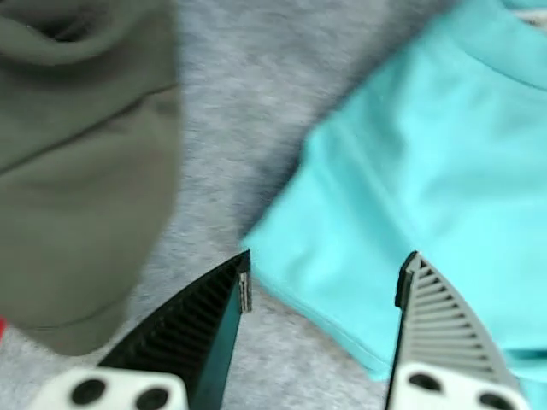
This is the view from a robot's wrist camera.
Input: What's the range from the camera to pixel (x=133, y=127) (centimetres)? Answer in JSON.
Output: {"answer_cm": 17.0}
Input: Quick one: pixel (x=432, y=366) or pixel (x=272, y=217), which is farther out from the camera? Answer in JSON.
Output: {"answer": "pixel (x=272, y=217)"}
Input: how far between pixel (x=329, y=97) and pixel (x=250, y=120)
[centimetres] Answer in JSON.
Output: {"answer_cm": 3.5}
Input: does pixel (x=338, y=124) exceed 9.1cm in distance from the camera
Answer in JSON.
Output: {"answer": true}
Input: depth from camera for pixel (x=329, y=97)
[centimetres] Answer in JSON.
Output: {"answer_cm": 16.6}
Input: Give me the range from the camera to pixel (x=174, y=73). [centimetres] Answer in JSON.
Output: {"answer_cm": 16.5}
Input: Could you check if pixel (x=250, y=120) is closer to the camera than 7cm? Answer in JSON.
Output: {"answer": false}
